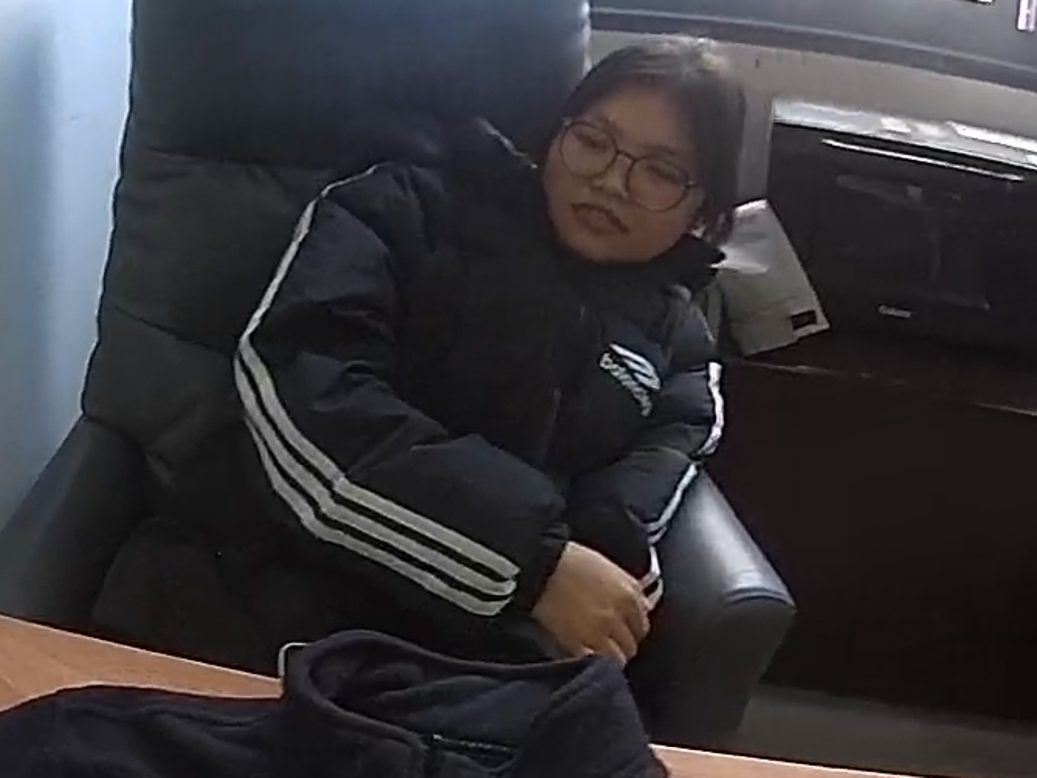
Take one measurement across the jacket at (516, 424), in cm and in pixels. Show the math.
Real size ≈ 39.6 cm
Edges: (263, 296), (676, 505)
Size in pixels = √((676 - 263)² + (505 - 296)²) = 463 px
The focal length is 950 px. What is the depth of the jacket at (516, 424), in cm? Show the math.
Depth = focal length × real size / size in pixels = 950 × 39.6 / 463 = 81.3 cm
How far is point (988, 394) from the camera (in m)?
1.178
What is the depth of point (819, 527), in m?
1.290
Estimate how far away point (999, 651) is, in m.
1.336
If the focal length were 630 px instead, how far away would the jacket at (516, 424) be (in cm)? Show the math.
Depth = focal length × real size / size in pixels = 630 × 39.6 / 463 = 53.9 cm
